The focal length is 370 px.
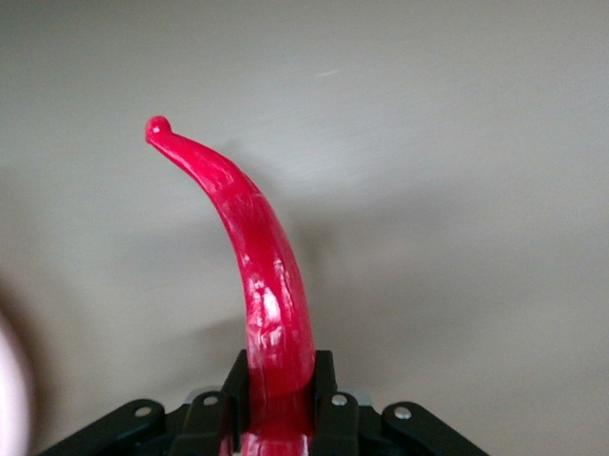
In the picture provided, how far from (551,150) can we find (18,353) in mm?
330

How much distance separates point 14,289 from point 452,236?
264mm

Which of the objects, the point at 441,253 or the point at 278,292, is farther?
the point at 441,253

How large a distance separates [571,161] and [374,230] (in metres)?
0.122

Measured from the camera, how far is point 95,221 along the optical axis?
217 mm

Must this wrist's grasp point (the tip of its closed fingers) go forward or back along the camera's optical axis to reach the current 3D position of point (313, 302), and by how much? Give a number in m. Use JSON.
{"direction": "forward", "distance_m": 0.057}

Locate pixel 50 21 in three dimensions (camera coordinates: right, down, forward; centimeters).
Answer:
(-14.5, -11.9, 20.7)

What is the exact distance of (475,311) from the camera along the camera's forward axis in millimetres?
222

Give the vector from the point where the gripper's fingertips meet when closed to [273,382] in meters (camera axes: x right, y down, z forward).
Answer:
(-0.002, -0.008, -0.031)

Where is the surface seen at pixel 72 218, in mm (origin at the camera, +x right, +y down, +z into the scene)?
(-139, -8, 217)

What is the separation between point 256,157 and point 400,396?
170 millimetres

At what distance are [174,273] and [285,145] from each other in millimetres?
101

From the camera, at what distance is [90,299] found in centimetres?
22.1

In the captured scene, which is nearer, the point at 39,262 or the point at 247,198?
the point at 247,198

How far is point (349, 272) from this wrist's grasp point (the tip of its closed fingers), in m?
0.076

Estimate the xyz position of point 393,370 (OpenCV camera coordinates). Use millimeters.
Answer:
(53, 85, 225)

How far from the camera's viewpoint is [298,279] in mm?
148

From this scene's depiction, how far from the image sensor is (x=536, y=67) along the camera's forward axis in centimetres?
20.8

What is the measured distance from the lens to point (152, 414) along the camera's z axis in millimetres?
108

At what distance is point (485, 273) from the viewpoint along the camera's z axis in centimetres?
22.0

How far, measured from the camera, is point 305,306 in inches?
5.81

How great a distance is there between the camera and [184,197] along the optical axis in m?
0.216

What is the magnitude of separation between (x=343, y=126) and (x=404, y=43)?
0.058 m

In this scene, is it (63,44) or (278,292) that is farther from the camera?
(63,44)

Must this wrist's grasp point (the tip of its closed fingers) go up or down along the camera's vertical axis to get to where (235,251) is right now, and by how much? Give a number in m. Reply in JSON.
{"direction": "up", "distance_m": 0.055}
